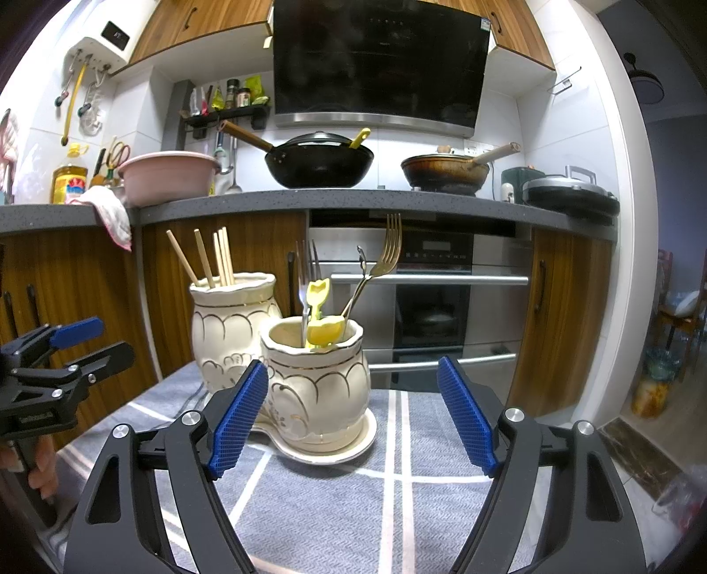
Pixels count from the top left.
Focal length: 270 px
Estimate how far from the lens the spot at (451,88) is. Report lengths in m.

0.873

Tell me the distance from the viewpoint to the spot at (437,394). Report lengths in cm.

31.4

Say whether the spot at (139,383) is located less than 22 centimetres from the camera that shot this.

No.

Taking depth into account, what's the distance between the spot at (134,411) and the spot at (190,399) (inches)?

3.2

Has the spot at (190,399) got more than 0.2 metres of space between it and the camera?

Yes.

